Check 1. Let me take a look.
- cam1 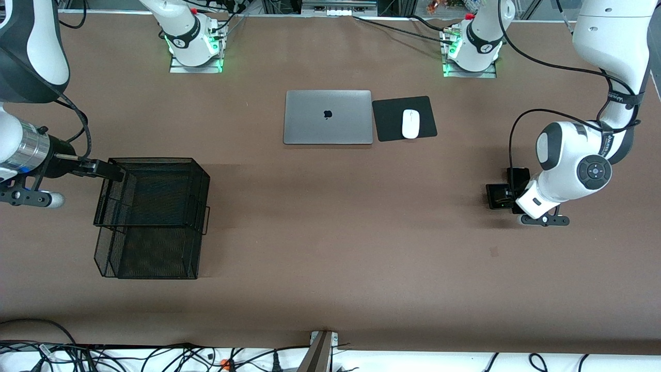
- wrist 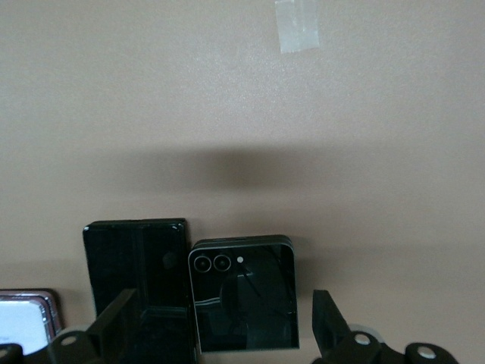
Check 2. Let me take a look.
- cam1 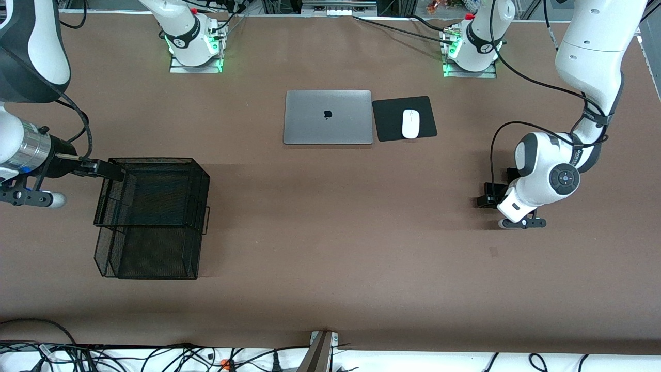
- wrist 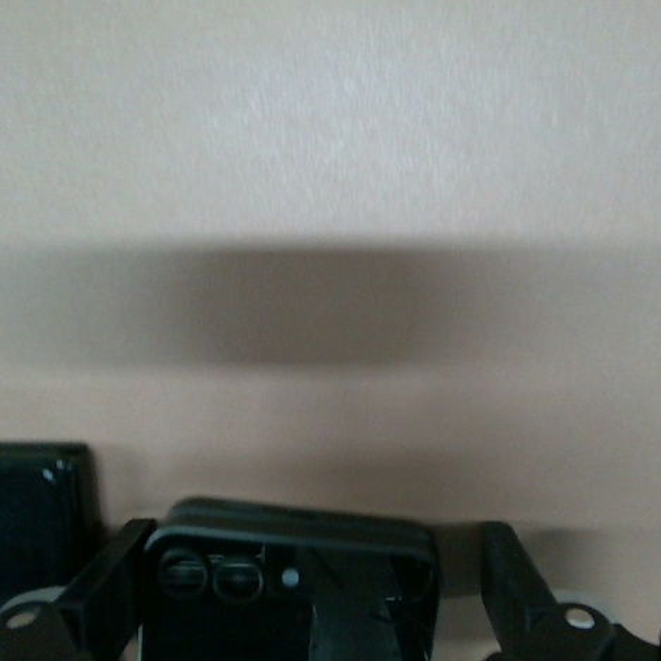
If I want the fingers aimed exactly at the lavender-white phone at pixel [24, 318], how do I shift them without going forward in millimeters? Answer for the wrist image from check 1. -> 146mm left and 36mm down to line up with the lavender-white phone at pixel [24, 318].
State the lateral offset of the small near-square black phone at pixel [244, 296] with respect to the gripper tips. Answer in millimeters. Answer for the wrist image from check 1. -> Estimate: 10mm right.
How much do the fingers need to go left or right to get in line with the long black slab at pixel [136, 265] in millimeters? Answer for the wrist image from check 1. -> Probably 65mm left.
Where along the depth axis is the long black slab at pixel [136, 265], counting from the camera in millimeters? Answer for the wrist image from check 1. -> It's about 203mm away.
